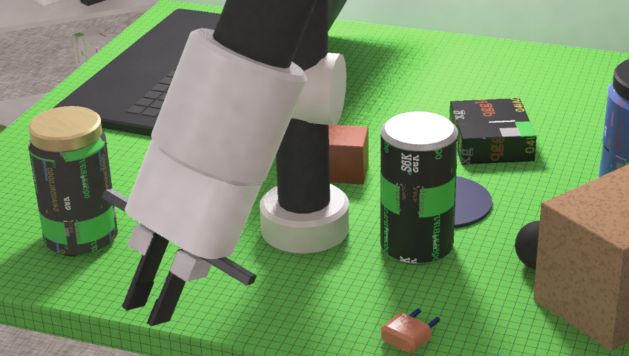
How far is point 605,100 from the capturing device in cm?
133.5

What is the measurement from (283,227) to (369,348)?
0.157 metres

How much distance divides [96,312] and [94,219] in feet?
0.312

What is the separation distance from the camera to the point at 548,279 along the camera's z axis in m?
0.993

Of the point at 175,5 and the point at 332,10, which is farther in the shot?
the point at 175,5

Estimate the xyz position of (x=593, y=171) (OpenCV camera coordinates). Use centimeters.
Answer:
(27.7, -0.6, 120.2)

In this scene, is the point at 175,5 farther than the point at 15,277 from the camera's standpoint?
Yes

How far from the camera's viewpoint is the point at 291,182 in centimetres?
106.8

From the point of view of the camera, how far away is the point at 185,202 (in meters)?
0.695

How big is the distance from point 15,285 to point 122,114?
1.002 ft

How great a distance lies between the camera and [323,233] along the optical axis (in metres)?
1.076

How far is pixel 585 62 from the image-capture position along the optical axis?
1.421 meters

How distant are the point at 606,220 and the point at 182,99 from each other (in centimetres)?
41.0

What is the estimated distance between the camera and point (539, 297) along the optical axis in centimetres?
101.0

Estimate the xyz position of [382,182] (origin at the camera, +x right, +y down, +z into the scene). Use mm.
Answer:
(59, 4, 1049)

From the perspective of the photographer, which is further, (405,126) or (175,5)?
(175,5)

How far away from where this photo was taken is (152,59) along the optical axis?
143.1 cm

